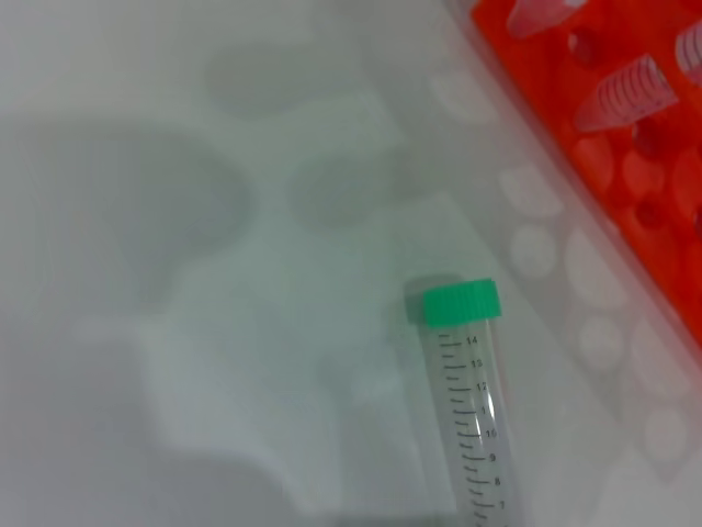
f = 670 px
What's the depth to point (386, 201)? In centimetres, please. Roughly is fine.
19 centimetres
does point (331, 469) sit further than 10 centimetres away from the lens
yes
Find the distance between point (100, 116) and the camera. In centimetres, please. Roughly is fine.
17 centimetres
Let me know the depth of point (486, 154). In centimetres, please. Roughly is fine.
20 centimetres
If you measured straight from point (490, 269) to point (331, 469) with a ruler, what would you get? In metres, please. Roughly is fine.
0.07 metres
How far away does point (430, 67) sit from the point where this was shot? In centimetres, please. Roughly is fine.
20 centimetres
